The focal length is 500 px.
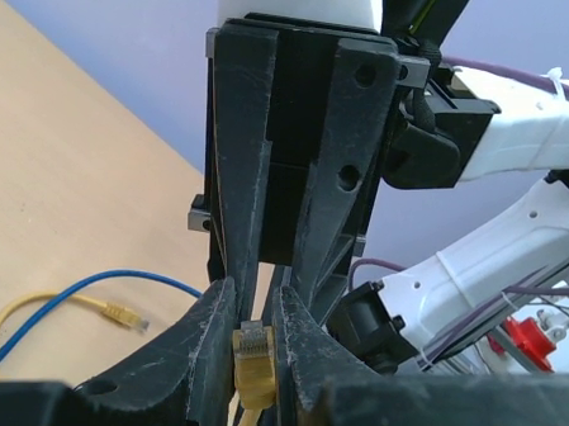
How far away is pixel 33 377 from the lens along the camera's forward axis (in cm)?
33.2

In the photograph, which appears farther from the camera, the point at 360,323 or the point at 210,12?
the point at 210,12

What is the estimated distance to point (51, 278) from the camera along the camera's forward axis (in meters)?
0.400

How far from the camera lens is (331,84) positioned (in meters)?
0.166

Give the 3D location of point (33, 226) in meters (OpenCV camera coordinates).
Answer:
(-0.218, 0.012, 0.424)

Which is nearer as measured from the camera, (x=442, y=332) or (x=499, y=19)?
(x=499, y=19)

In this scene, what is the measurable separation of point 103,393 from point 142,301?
40.9 centimetres

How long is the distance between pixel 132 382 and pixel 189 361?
13mm

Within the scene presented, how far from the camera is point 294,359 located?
0.280 feet

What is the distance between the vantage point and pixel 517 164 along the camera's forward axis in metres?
0.337

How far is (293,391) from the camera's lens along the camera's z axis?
72 mm

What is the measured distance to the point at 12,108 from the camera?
0.512 meters

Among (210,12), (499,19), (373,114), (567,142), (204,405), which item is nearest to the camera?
(204,405)

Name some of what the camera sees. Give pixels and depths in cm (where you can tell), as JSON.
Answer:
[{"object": "blue cable", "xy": [122, 273]}, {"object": "yellow plug", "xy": [251, 364], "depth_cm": 13.5}]

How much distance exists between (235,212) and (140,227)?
1.294ft

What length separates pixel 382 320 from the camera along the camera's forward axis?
47.0cm

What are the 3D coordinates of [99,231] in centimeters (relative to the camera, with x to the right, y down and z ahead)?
(-18.2, 1.8, 48.1)

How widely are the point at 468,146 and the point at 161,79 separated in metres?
0.543
